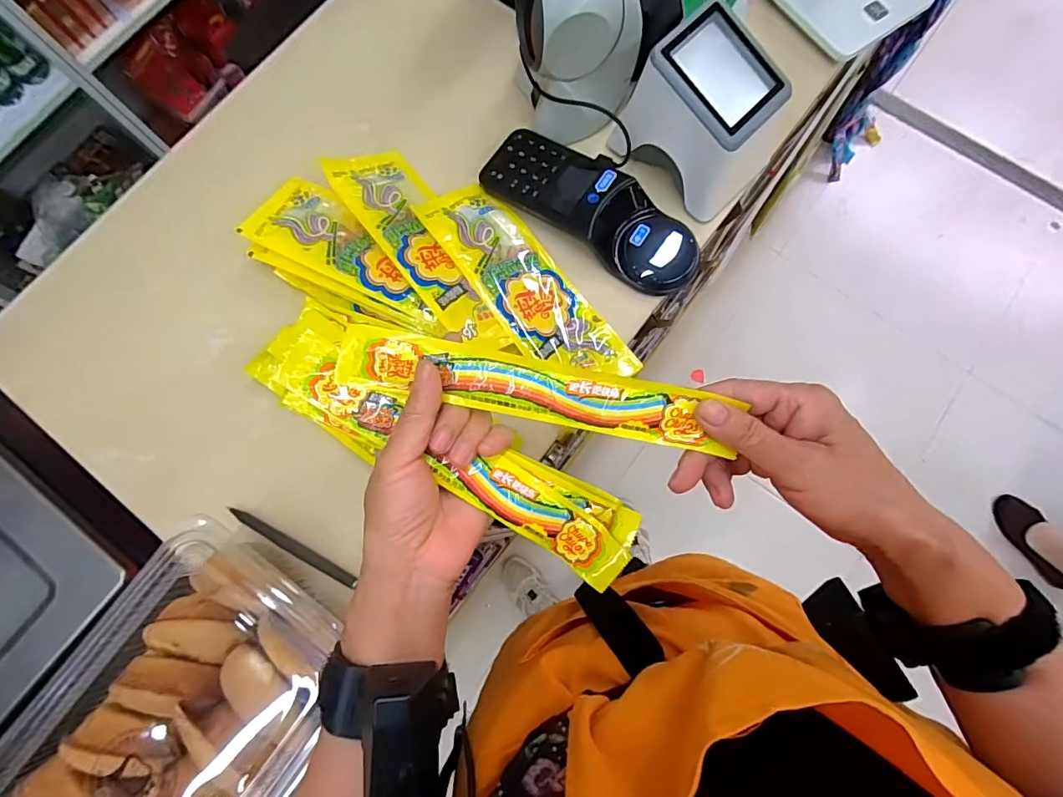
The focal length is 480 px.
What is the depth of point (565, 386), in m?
0.278
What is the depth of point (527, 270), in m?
0.435
